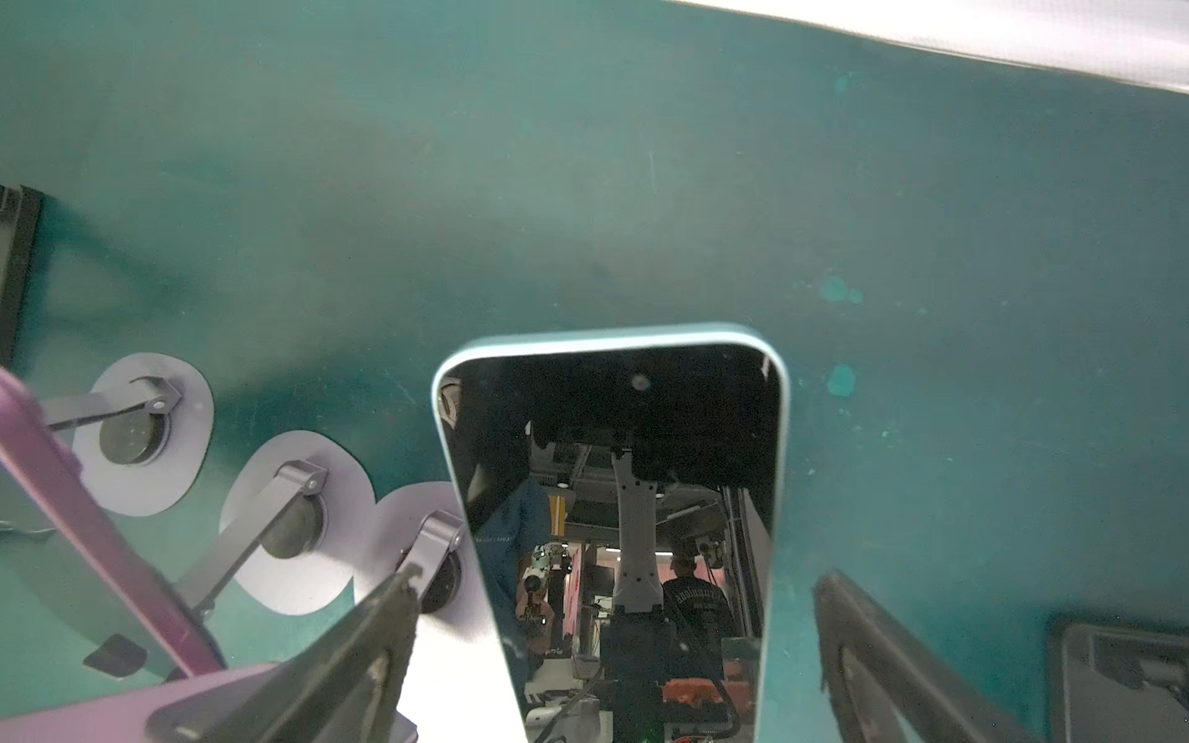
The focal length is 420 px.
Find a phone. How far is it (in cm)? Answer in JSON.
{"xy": [613, 437], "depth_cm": 8.7}
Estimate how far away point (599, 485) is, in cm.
9.3
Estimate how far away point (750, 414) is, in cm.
8.1
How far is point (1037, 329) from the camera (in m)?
0.201
